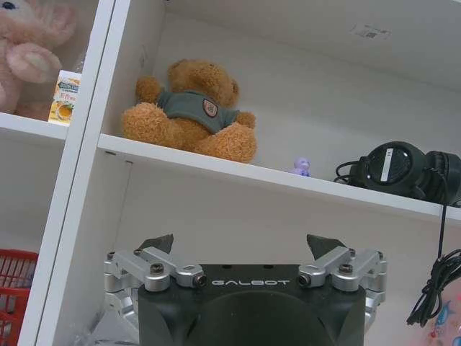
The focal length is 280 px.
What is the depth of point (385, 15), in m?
0.499
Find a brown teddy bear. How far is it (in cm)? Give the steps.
Position in the image: (189, 118)
Opposite edges: (137, 93), (254, 118)
Span in pixels = √((254 − 137)² + (118 − 93)²) = 120 px
Real span ≈ 21.6 cm
Depth = focal length × real span ÷ span in pixels = 280 × 21.6 ÷ 120 = 50.4 cm
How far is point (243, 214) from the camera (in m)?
0.608
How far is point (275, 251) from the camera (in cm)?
61.5
